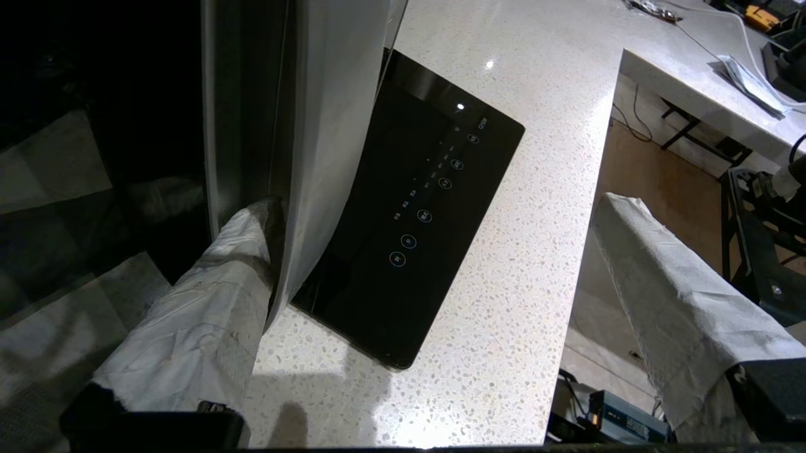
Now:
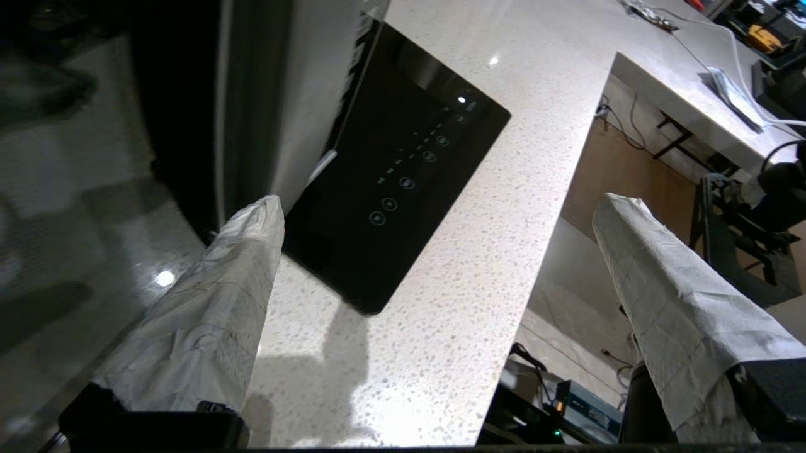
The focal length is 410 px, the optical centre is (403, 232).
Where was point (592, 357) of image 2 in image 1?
[621, 361]
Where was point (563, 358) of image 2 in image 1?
[590, 365]
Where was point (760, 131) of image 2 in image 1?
[782, 116]
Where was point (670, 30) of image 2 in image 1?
[674, 21]
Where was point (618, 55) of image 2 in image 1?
[625, 53]
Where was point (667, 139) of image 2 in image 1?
[674, 129]
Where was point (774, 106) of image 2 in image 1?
[792, 89]
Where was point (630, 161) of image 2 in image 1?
[637, 154]
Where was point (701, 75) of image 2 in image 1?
[712, 65]
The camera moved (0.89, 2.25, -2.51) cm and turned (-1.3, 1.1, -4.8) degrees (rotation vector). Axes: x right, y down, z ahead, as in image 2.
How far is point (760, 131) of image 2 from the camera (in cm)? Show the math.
Match in image 1: (782, 116)
Lens distortion: small
Without the rotation = (782, 116) rotated by (1.3, -1.1, 4.8) degrees = (778, 140)
Shift in x = 778 - 760 = 18 px
Pixels from centre = 778 - 403 = 375 px
Depth = (focal length · move right - pixels from centre · move ahead) / shift = (410 · 0.89 - 375 · (-2.51)) / 18 = (364.9 - (-941.25)) / 18 = 1306.15 / 18 = 72.6 cm
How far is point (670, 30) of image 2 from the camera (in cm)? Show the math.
Match in image 1: (674, 21)
Lens distortion: small
Without the rotation = (674, 21) rotated by (1.3, -1.1, 4.8) degrees = (683, 35)
Shift in x = 683 - 670 = 13 px
Pixels from centre = 683 - 403 = 280 px
Depth = (focal length · move right - pixels from centre · move ahead) / shift = (410 · 0.89 - 280 · (-2.51)) / 13 = (364.9 - (-702.8)) / 13 = 1067.7 / 13 = 82.1 cm
